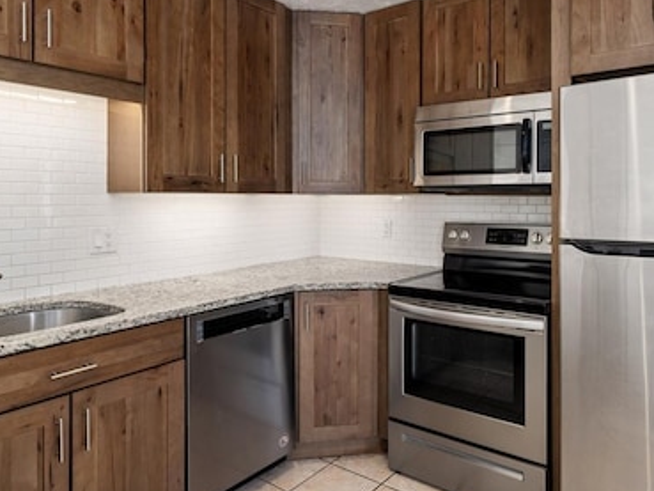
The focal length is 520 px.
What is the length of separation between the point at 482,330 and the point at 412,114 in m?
1.22

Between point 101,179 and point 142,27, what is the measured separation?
73cm

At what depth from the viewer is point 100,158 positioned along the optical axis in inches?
96.9

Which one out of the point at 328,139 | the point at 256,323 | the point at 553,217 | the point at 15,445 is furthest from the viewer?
the point at 328,139

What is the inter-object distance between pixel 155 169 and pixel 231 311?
0.70 m

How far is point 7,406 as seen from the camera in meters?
1.67

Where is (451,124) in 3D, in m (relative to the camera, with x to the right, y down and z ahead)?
(0.64, -0.62, 2.56)

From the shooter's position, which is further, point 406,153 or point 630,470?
point 406,153

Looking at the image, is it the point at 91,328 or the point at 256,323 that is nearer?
the point at 91,328

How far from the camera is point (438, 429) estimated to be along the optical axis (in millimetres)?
2442

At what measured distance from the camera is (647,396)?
170 centimetres

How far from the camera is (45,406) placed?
5.75ft

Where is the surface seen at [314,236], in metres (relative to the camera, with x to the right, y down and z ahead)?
(-0.08, -0.07, 3.70)

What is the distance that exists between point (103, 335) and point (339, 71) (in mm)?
1905

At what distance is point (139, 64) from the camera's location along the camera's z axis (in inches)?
86.2

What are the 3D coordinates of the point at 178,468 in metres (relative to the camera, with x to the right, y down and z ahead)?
(-0.58, 0.88, 2.18)

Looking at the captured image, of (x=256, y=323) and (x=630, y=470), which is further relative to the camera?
(x=256, y=323)

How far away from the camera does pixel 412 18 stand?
2727 millimetres

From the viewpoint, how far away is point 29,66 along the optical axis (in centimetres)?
188

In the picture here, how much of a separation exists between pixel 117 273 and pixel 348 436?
1.43 m

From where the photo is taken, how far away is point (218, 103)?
254cm

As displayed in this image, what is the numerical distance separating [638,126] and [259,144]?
182 cm

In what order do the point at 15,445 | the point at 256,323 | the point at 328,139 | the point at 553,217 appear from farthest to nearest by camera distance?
the point at 328,139 > the point at 256,323 > the point at 553,217 > the point at 15,445
